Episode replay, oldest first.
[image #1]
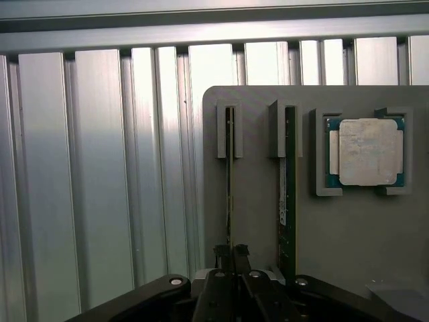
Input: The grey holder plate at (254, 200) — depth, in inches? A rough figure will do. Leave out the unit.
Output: 7
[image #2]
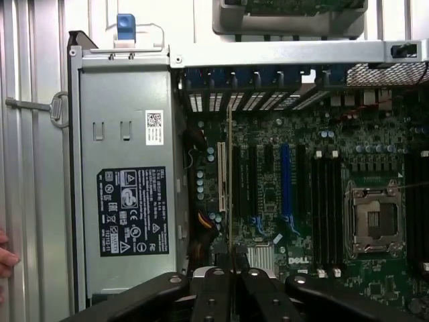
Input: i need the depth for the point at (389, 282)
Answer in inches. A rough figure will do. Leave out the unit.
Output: 14
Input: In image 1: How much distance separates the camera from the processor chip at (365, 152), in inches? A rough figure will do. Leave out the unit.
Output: 7
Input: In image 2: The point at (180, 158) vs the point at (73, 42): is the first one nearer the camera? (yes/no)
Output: no
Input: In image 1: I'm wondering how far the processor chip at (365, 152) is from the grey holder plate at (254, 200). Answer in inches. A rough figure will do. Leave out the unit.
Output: 3
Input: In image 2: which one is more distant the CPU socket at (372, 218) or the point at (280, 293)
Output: CPU socket at (372, 218)
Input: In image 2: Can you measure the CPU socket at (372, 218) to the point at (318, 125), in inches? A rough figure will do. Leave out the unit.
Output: 6
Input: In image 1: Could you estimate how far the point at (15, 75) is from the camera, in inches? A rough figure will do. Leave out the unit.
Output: 7
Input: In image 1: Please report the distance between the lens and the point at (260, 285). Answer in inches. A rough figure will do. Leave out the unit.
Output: 4
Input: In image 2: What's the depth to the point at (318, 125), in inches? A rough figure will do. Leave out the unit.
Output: 14
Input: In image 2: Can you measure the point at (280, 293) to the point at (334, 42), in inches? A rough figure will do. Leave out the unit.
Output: 7
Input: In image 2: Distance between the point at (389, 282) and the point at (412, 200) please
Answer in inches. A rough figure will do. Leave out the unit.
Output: 4
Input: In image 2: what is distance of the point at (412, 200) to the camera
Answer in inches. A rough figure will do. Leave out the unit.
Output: 14
